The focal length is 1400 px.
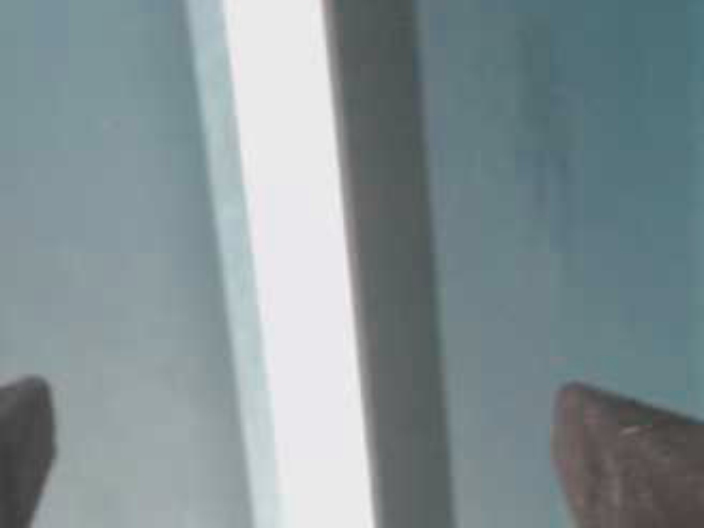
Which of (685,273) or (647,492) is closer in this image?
(647,492)

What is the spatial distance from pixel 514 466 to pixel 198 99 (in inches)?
3.88

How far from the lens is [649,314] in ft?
0.92

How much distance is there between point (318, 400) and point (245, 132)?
57 mm

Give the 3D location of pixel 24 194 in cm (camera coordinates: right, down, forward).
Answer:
(-6.5, -1.4, 27.7)

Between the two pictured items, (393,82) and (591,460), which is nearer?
(591,460)

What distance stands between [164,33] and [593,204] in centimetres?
8.9

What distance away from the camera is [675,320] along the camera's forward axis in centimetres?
28.0

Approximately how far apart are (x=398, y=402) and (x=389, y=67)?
0.223 ft

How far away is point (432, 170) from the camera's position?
0.899 feet

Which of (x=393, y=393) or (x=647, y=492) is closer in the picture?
(x=647, y=492)

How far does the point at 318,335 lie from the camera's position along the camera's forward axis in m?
0.28

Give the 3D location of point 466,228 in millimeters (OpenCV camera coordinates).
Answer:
(23, -7, 277)

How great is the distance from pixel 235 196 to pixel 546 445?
8.2 cm

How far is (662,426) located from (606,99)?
148 millimetres

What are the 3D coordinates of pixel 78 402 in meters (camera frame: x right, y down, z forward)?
(-0.057, 0.029, 0.287)

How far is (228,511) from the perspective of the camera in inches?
11.52

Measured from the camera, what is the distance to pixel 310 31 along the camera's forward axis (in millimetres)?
267

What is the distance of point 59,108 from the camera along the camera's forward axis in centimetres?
27.2

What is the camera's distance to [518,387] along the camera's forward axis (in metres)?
0.28

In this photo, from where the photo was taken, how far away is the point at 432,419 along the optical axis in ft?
0.94
